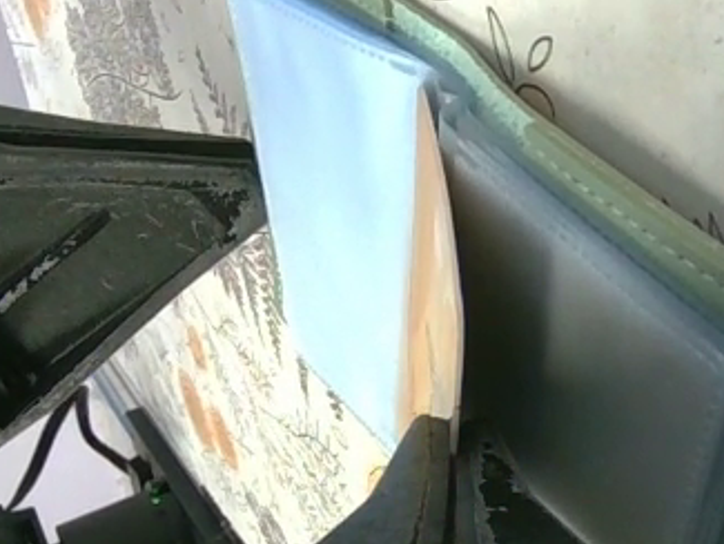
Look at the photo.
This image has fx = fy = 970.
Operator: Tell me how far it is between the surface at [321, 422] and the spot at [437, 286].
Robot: 5.1in.
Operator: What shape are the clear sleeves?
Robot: Flat and rectangular
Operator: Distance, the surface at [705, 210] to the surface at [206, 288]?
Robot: 9.9in.
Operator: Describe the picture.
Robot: Dark, worn gripper fingers reach into an open green card holder with clear plastic sleeves, lying on a pale surface with a plant-like pattern.
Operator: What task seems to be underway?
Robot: Handling a card in a card holder
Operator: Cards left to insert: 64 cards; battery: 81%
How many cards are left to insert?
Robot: There are 64 cards left to insert.
